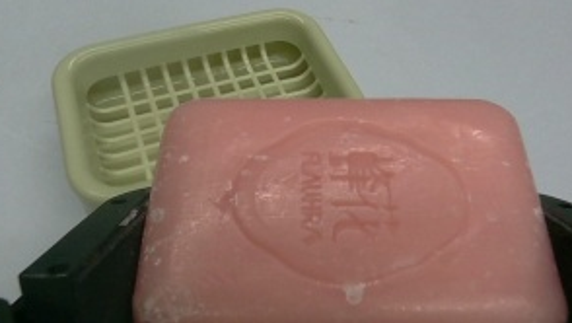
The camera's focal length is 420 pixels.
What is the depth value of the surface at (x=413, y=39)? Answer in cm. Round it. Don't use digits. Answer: twenty-five centimetres
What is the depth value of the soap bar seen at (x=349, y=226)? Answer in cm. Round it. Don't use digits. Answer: seven centimetres
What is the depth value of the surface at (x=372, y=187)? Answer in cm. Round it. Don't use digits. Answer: eight centimetres
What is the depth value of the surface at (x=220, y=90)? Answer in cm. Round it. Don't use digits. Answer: twenty centimetres
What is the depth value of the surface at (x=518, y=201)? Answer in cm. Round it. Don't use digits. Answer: eight centimetres
